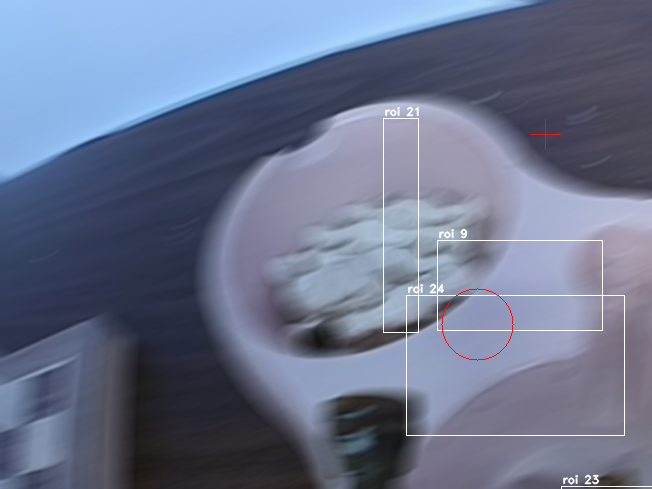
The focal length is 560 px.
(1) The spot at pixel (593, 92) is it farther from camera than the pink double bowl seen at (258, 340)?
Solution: yes
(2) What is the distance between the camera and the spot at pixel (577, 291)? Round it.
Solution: 16 cm
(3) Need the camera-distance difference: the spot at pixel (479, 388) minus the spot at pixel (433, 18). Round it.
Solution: -24 cm
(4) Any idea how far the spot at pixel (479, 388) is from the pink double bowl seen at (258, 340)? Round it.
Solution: 8 cm
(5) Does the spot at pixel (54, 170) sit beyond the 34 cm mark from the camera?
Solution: yes
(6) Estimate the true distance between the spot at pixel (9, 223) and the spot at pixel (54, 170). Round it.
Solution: 7 cm
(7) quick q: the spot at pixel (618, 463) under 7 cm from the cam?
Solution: no
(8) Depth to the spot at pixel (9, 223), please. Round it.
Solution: 47 cm
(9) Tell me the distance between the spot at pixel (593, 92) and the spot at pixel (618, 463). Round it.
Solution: 21 cm
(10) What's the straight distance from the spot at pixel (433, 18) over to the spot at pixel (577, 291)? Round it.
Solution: 30 cm
